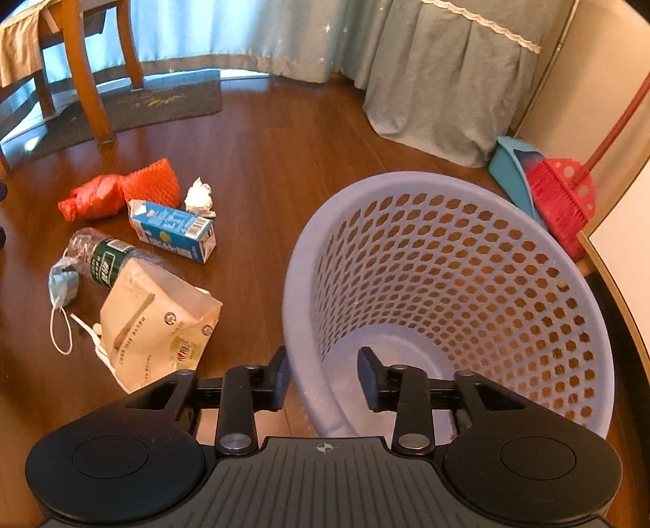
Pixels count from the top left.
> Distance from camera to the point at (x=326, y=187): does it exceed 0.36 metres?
yes
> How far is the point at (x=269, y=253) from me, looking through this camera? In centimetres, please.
approx. 43.4 centimetres
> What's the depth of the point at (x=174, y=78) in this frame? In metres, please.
approx. 0.774 metres
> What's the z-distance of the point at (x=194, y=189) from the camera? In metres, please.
approx. 0.439 metres
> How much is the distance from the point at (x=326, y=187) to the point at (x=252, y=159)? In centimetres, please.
approx. 16.1 centimetres
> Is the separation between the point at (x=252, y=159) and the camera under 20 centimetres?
no
